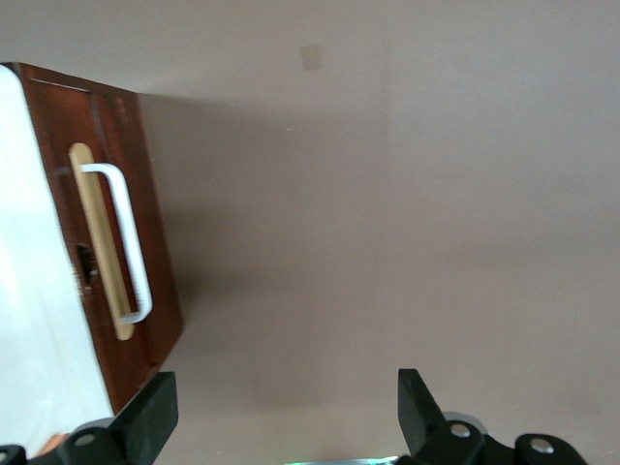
[request] Lateral offset, tool tip to the handle at pixel x=114, y=176?
[reply] left: 0.180 m
[request] Would the hand remain short of the handle at pixel x=114, y=176 following a 0.09 m forward move along its axis? True or false?
[reply] true
[request] in my own camera frame should I move up or down so I'm pointing straight at the handle at pixel x=114, y=176
[reply] up
